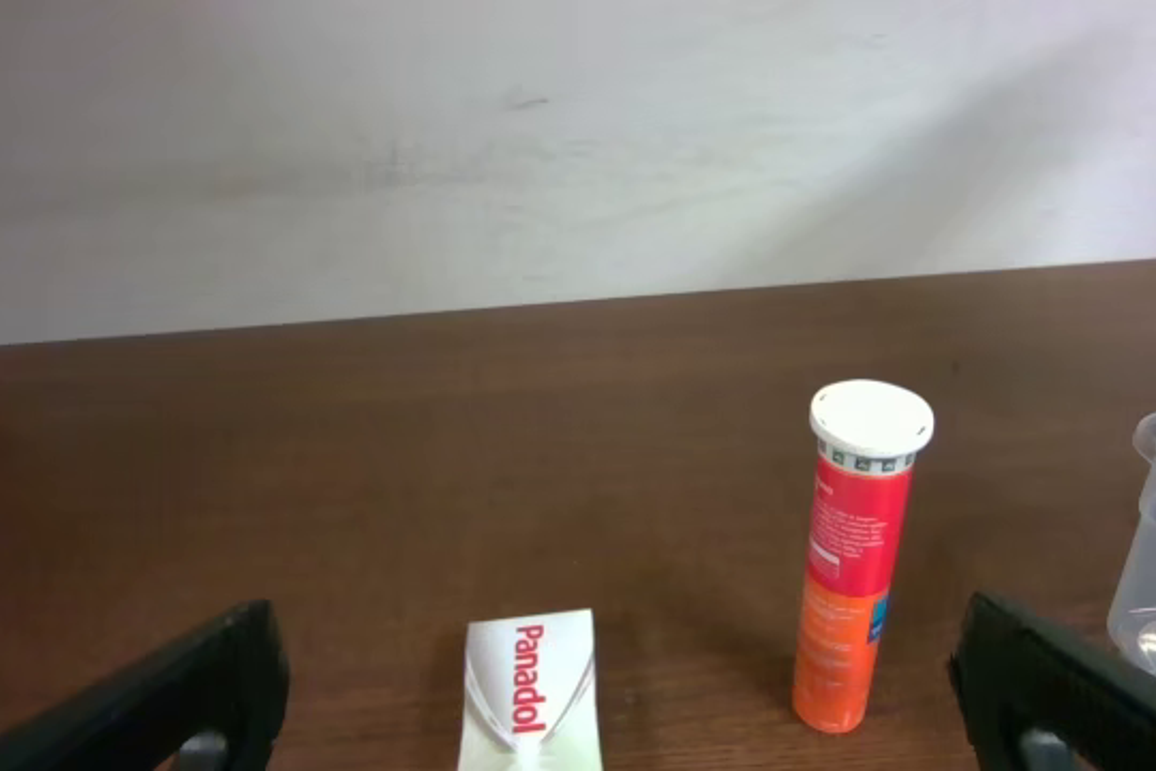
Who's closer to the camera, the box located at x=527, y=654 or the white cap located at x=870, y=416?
That's the white cap.
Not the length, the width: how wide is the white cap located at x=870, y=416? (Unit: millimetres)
It measures about 35 mm.
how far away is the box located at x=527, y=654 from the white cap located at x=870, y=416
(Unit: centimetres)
It comes to 15.4 cm.
